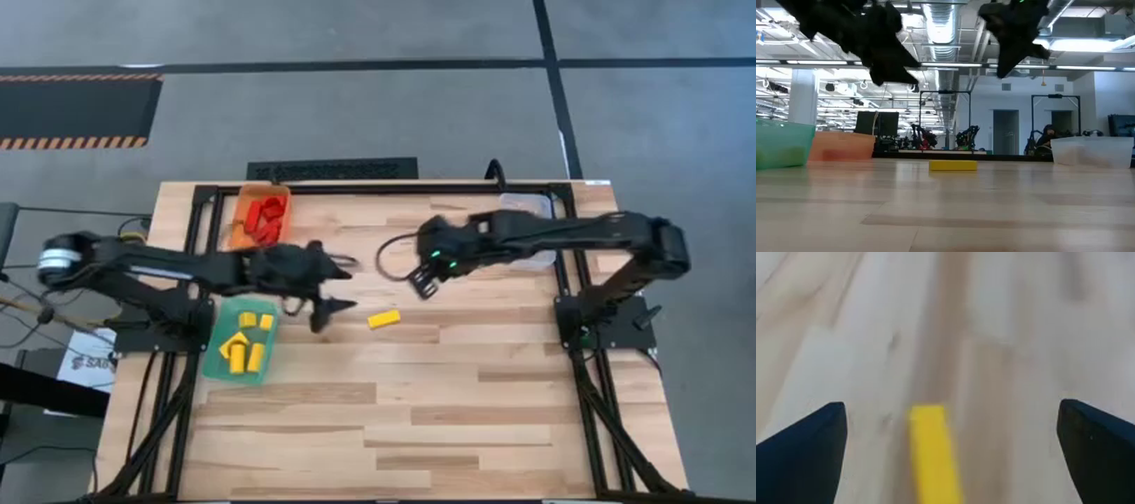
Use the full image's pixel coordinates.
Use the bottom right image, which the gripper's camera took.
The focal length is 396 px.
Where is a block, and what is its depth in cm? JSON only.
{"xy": [934, 459], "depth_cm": 25.8}
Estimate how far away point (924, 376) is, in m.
0.320
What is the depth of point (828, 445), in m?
0.090
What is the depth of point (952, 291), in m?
0.393
